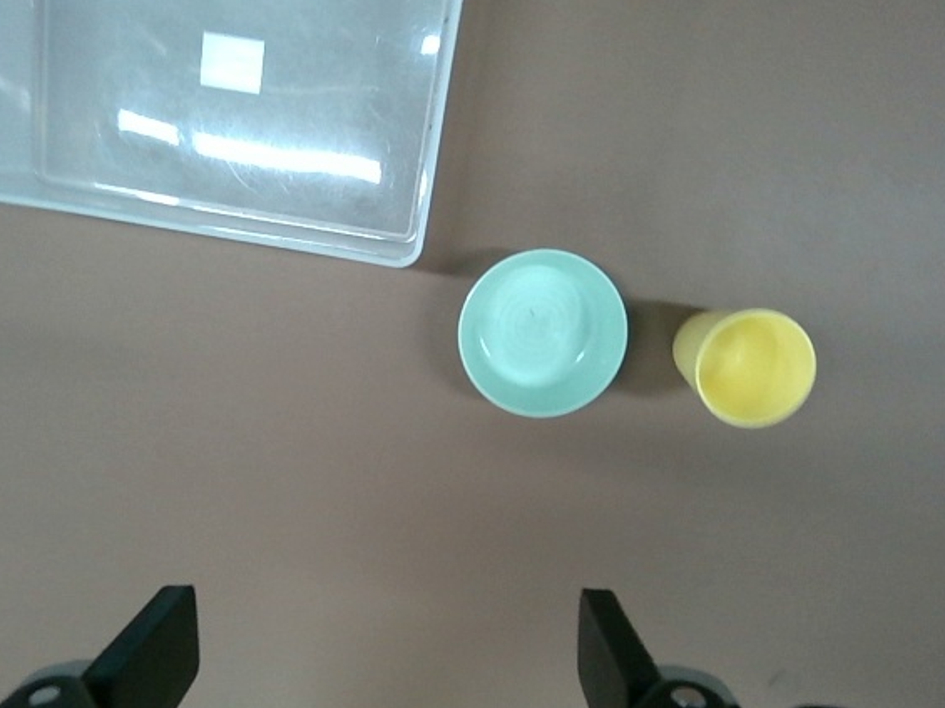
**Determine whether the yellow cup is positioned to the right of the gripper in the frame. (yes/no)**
yes

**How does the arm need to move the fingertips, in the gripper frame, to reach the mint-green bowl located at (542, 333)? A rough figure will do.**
Your fingertips get to the mint-green bowl if you move the hand 10 cm right, 7 cm up and 35 cm forward.

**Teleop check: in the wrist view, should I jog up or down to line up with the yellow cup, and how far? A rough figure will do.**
In the wrist camera image, the vertical offset of the yellow cup from the gripper's pointing line is 5 cm up.

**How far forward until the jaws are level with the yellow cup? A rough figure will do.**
The axial distance from the jaws to the yellow cup is 31 cm.

